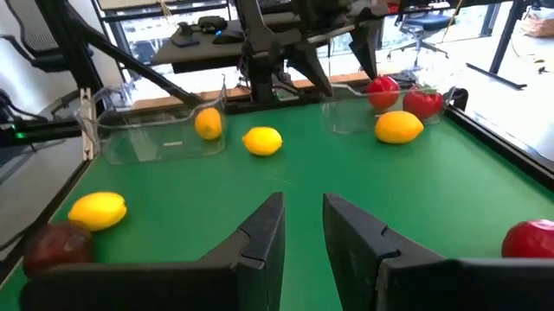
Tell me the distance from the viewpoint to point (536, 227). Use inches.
I'd say 10.5 inches.
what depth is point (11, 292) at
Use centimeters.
Looks like 32.5 centimeters.
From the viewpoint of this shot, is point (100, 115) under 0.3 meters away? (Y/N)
N
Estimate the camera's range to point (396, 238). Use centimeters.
It's 6.8 centimeters away.
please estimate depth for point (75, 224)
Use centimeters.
33.3 centimeters from the camera.
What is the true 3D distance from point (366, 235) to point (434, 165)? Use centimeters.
44.4 centimeters
